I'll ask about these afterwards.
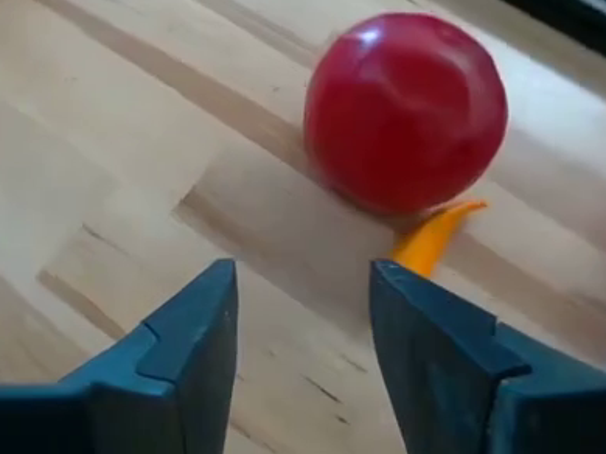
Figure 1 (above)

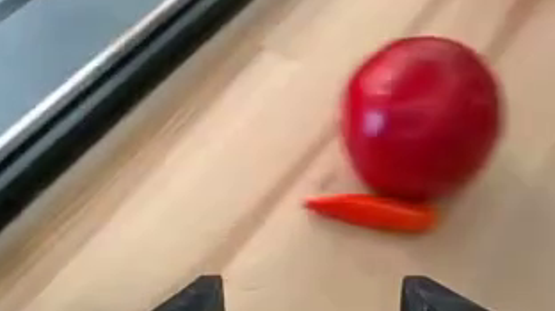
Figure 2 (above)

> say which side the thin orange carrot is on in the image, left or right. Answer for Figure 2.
right
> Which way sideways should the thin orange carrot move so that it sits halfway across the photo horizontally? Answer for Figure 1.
left
